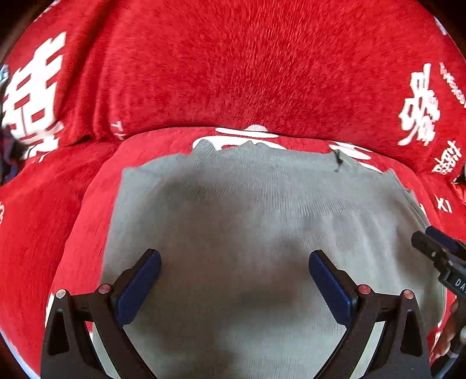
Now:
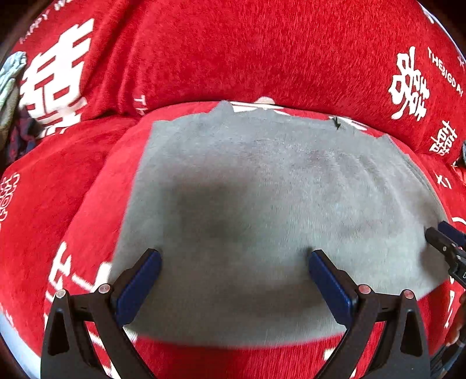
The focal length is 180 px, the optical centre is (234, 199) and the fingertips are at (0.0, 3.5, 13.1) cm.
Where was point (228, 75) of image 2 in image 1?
[212, 100]
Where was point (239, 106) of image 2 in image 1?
[226, 136]
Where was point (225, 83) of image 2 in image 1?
[208, 109]
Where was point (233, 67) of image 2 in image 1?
[218, 91]
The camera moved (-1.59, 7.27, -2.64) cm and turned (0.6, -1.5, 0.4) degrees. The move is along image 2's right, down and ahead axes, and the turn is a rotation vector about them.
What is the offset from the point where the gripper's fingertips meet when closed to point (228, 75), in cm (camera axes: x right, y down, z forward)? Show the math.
Same point in image 1: (212, 100)
Lens distortion: too large to triangulate
Depth by eye ≈ 24.9 cm
Right of the camera ≈ -1.1 cm
Down from the camera ≈ -20.6 cm
From the fingertips = (right, down, depth) - fingertips = (-1.1, -20.6, 24.9) - (0.0, 3.5, 13.1) = (-1.1, -24.1, 11.8) cm
If I closed now, would that point be between the fingertips? no
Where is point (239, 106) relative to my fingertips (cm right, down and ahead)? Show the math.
Same point in image 1: (226, 136)
Lens distortion: too large to triangulate
Depth by eye ≈ 28.9 cm
Right of the camera ≈ 0.8 cm
Down from the camera ≈ -16.3 cm
From the fingertips = (right, down, depth) - fingertips = (0.8, -16.3, 28.9) - (0.0, 3.5, 13.1) = (0.8, -19.8, 15.8) cm
If I closed now, would that point be between the fingertips? no
